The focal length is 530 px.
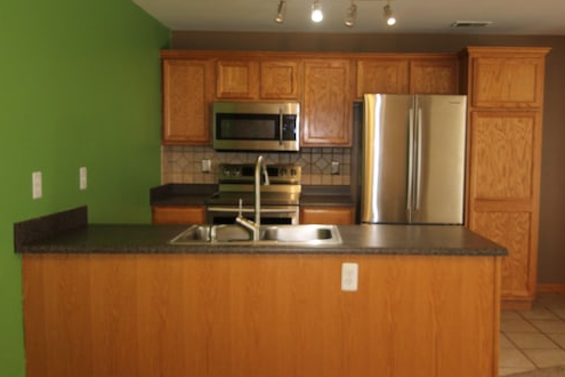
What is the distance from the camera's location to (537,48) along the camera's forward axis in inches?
164

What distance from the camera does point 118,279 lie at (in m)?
2.45

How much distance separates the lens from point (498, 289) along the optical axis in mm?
2382

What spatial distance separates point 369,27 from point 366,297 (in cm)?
297

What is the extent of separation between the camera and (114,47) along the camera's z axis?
3591mm

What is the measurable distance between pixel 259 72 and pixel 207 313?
8.94 feet

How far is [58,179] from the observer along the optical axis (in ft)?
9.22

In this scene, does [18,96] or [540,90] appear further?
[540,90]

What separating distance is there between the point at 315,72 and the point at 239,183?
1.20 m

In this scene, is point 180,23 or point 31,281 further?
point 180,23

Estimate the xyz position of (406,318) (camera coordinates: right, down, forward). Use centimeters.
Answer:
(57, 59, 241)

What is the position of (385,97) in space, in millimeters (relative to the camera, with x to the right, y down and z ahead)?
(830, -733, 4255)

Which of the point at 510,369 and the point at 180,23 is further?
the point at 180,23

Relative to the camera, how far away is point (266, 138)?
4.62 metres

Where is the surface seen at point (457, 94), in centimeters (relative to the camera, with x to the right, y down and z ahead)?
(152, -82, 454)

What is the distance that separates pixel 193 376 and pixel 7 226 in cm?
105

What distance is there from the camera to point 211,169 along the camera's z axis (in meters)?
5.05

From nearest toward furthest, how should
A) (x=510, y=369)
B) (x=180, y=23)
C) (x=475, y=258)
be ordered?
(x=475, y=258), (x=510, y=369), (x=180, y=23)

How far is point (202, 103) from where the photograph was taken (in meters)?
4.71

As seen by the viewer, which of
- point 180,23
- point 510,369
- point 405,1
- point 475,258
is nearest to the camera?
point 475,258

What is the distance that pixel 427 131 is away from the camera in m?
4.24

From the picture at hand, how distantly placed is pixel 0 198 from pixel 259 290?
1.16 m

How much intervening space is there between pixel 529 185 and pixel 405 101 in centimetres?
125
